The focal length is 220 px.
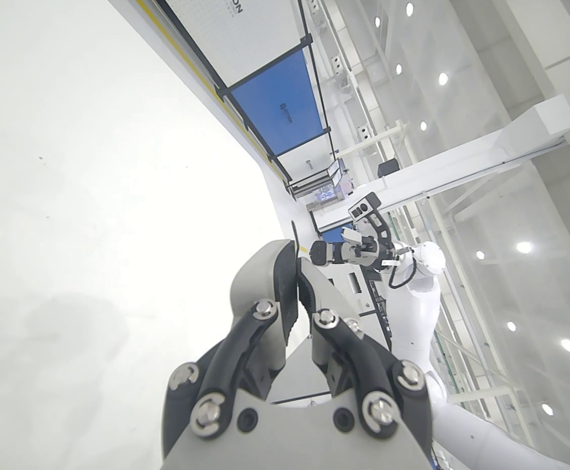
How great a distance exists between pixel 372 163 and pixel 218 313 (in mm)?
4535

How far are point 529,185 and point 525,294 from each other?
1.561m

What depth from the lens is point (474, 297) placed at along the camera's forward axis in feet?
12.974

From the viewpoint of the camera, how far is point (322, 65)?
4.226 meters

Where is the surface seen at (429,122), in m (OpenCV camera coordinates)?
(2.403, -1.834, 3.735)

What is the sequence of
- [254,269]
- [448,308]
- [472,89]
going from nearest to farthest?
1. [254,269]
2. [472,89]
3. [448,308]

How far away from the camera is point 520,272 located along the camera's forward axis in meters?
3.052

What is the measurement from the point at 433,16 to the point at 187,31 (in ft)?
11.607

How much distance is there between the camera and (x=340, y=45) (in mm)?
4342

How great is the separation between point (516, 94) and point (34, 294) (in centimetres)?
420.8

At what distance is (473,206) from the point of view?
11.819 feet

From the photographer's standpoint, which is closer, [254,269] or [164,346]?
[254,269]

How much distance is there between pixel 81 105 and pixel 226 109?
88.49 inches

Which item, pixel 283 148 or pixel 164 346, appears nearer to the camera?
pixel 164 346

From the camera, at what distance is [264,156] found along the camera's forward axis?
288.4 cm

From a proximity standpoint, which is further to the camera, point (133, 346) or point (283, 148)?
point (283, 148)

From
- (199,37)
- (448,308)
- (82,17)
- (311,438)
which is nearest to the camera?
(311,438)

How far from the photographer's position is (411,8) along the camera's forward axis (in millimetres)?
3510

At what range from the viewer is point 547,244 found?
103.86 inches

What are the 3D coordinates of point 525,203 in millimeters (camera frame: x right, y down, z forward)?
(3115, -404, 2804)

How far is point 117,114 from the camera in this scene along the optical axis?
27.4 centimetres

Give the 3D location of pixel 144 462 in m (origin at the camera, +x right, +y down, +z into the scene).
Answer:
(-0.107, 0.174, 0.165)

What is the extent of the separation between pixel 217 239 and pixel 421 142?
4660 millimetres
